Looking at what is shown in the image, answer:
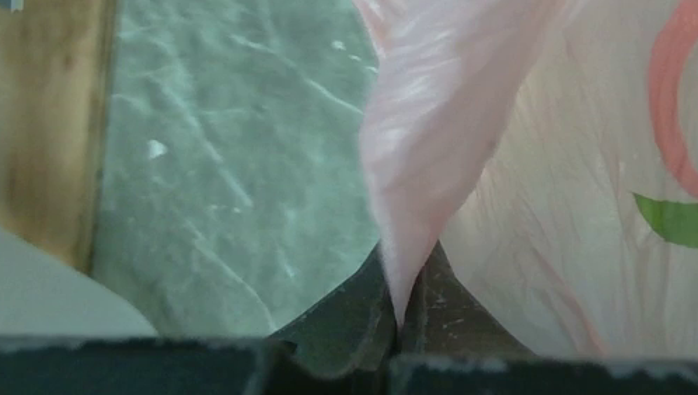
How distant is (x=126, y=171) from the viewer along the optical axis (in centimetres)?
37.8

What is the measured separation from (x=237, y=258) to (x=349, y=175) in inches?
3.61

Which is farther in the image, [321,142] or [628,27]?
[321,142]

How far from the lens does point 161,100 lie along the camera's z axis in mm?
349

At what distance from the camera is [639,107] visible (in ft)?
0.66

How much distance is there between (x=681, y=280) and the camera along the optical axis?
0.21 metres

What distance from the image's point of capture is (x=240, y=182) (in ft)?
1.10

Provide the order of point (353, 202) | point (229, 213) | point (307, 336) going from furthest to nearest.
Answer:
point (229, 213) → point (353, 202) → point (307, 336)

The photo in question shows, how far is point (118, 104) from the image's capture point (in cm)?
36.7

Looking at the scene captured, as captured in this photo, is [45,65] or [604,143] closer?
[604,143]

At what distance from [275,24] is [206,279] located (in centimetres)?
15.4

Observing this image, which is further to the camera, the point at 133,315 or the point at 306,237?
the point at 133,315

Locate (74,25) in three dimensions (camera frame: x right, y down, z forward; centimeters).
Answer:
(-14.9, -9.5, 35.3)

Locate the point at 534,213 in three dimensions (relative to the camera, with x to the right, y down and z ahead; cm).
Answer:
(6.9, 0.6, 21.9)

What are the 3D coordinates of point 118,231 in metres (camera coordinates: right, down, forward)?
(-0.138, 0.020, 0.395)

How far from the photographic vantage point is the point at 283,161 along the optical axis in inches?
12.43

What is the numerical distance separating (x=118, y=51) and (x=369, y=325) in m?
0.32

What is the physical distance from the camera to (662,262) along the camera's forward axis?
0.693 ft

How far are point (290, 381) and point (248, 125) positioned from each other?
28.9 centimetres

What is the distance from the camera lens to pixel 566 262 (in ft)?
0.72

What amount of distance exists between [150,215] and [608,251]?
10.48 inches

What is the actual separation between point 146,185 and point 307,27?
14.8 centimetres

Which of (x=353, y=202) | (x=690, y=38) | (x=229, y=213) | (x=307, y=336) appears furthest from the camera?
(x=229, y=213)
